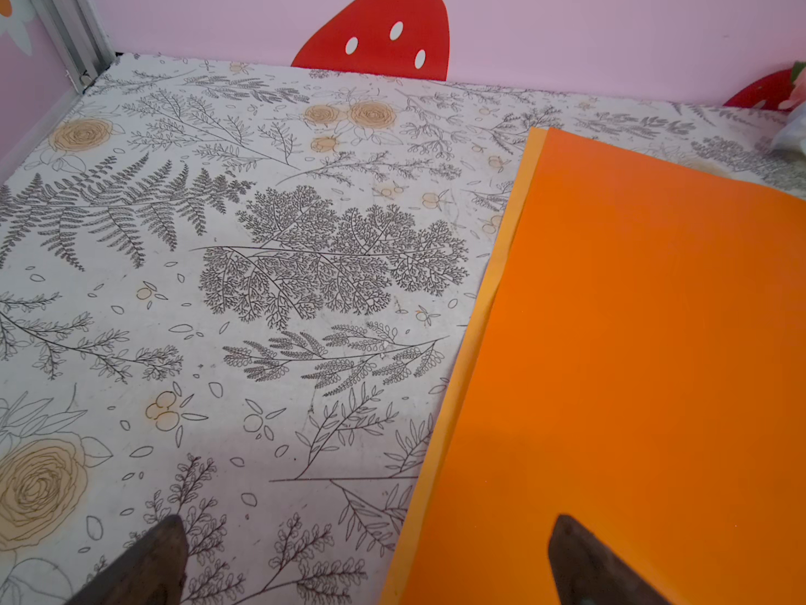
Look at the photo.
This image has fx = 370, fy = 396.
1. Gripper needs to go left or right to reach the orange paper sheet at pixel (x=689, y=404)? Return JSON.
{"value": "right"}
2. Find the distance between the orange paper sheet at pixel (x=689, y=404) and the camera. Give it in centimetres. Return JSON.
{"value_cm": 16.9}
